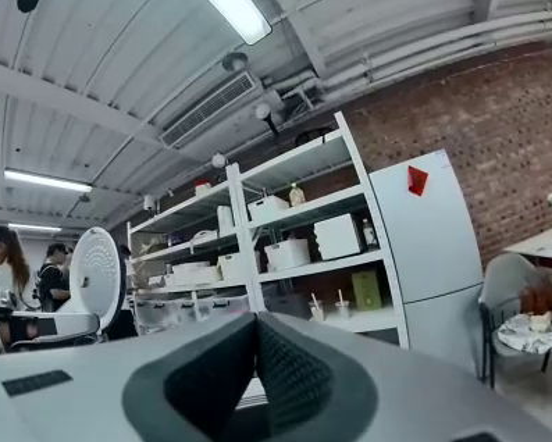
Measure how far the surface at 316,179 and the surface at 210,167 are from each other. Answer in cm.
141.7 cm
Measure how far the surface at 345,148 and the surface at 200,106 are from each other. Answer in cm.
136.9 cm
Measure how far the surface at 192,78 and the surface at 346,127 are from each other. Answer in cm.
126.6 cm
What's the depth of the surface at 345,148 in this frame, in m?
1.562 m
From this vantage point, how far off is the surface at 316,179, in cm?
203.9 cm
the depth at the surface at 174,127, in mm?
1913 mm
